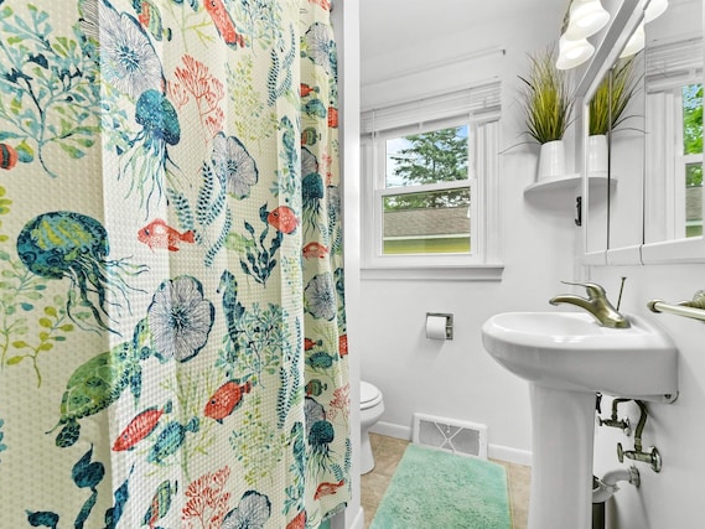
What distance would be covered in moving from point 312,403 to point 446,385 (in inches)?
48.8

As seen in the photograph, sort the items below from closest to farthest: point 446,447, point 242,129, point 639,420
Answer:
point 242,129 < point 639,420 < point 446,447

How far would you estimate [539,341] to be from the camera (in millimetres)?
822

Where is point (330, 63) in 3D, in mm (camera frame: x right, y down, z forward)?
(-56, -502, 836)

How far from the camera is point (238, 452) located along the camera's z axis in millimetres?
582

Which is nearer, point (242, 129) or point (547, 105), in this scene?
point (242, 129)

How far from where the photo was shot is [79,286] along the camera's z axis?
0.35m

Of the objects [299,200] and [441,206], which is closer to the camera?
[299,200]

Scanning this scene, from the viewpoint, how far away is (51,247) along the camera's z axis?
0.34m

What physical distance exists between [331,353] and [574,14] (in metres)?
1.58

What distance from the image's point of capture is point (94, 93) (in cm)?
36

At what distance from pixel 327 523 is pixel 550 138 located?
1.78 m

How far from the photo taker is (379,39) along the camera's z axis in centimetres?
187

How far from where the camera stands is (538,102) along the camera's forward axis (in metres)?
1.58

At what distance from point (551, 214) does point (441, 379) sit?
103 cm

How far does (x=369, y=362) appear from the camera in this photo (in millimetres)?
2064

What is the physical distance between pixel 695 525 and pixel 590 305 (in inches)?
21.6

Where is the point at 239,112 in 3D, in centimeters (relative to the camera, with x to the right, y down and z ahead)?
(-21, -28, 62)

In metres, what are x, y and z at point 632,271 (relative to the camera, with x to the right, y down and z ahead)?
(0.88, 0.02, 1.07)

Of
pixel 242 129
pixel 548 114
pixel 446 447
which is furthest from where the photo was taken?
pixel 446 447

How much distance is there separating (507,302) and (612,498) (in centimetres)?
84

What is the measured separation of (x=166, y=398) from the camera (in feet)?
1.34

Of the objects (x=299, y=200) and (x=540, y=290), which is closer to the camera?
(x=299, y=200)
